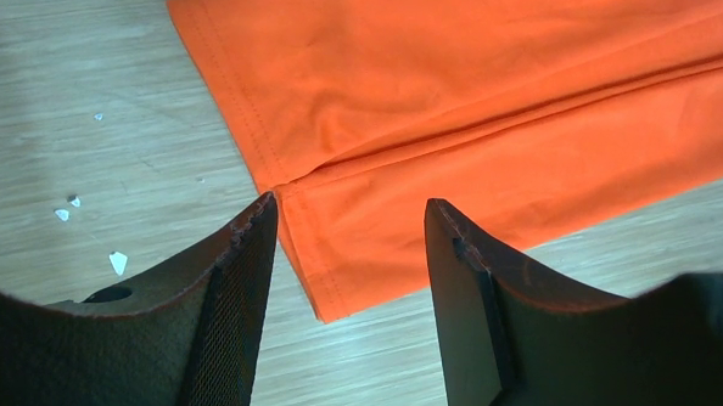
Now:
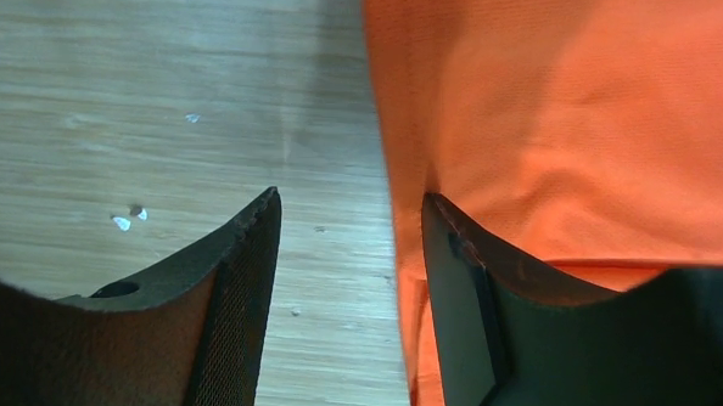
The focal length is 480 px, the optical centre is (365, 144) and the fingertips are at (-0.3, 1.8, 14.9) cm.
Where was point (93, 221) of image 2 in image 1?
[40, 219]
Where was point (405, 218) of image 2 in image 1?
[248, 151]
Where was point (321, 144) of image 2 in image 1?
[182, 114]
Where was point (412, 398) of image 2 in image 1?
[309, 298]
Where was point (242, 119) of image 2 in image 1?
[131, 109]
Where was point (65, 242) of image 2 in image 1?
[20, 246]
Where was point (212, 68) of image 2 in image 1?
[105, 80]
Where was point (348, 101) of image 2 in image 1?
[189, 82]
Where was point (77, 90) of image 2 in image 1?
[21, 115]
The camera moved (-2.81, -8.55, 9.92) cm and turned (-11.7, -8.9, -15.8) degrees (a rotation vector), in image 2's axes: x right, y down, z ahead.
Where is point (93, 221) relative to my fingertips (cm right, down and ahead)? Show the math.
In image 1: (40, 219)
Lens distortion: small
Corrected for the turn = (40, 219) rotated by (11.7, 8.9, 15.8) degrees = (142, 45)
Disparity in y = 45 - 221 = -176 px
Pixels from centre = 45 - 144 = -99 px
Depth = (focal length * move down - pixels from centre * move ahead) / disparity = (480 * (-8.55) - (-99) * 9.92) / (-176) = (-4104 - (-982.08)) / (-176) = -3121.92 / (-176) = 17.7 cm
Right of the camera: about -10.2 cm
Down from the camera: about 2.9 cm
Offset = (right, down, depth) - fingertips = (-10.2, 2.9, 17.7) - (-0.3, 1.8, 14.9) = (-9.9, 1.1, 2.8) cm
Between the fingers? no
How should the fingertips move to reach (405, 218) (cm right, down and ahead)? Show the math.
In image 1: (248, 151)
Lens distortion: small
Corrected for the turn = (248, 151) rotated by (11.7, 8.9, 15.8) degrees = (338, 32)
Disparity in y = 32 - 218 = -186 px
Pixels from centre = 32 - 144 = -112 px
Depth = (focal length * move down - pixels from centre * move ahead) / disparity = (480 * (-8.55) - (-112) * 9.92) / (-186) = (-4104 - (-1111.04)) / (-186) = -2992.96 / (-186) = 16.1 cm
Right of the camera = (x - centre x) * depth / focal length = (405 - 365) * 16.1 / 480 = 1.3 cm
Down from the camera = (y - centre y) * depth / focal length = (218 - 144) * 16.1 / 480 = 2.5 cm
Offset = (right, down, depth) - fingertips = (1.3, 2.5, 16.1) - (-0.3, 1.8, 14.9) = (1.6, 0.7, 1.2) cm
Between the fingers? maybe
